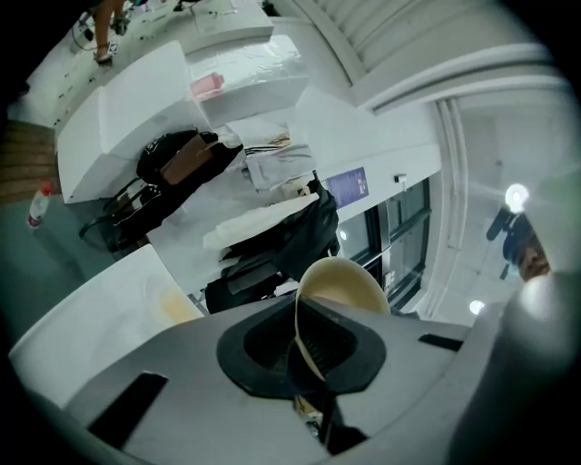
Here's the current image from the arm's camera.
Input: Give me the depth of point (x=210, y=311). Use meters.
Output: Around 0.731 meters.
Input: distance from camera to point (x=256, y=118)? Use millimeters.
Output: Around 818 millimeters.
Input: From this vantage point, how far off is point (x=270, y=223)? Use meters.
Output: Around 0.662 meters.
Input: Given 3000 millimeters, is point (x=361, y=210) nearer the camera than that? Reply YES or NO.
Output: YES.
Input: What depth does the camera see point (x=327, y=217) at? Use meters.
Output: Around 0.819 meters.
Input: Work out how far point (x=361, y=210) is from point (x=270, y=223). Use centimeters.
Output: Around 104.3 centimeters.
